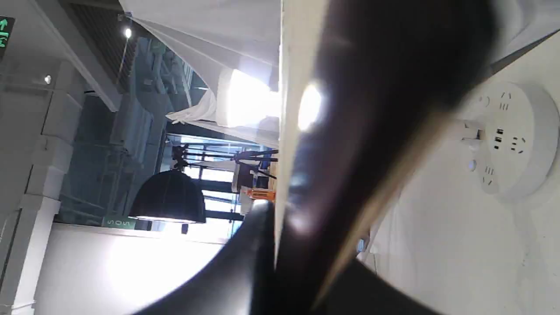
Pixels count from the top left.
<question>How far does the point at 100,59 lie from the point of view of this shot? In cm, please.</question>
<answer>480.3 centimeters</answer>
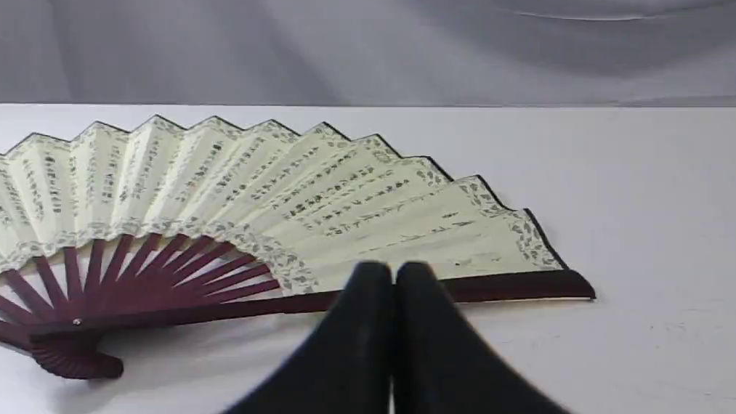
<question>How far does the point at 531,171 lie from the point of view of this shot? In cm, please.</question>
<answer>57.2 centimeters</answer>
